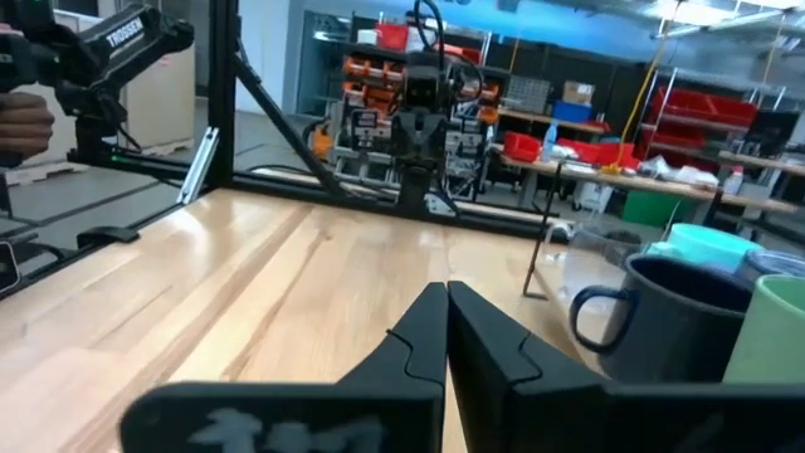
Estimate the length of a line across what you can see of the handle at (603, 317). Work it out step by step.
Actual size ≈ 4.8 cm
Opposite edges: (572, 302), (626, 329)
Size in pixels = sqrt((626 - 572)^2 + (329 - 302)^2) = 60 px
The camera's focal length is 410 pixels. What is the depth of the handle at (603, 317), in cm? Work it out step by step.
Depth = focal length * actual size / size in pixels = 410 * 4.8 / 60 = 32.8 cm
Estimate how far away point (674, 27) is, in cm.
430.5
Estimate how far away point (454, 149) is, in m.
0.563
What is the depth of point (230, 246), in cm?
53.3
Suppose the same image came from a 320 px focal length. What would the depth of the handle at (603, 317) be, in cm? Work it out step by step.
Depth = focal length * actual size / size in pixels = 320 * 4.8 / 60 = 25.6 cm
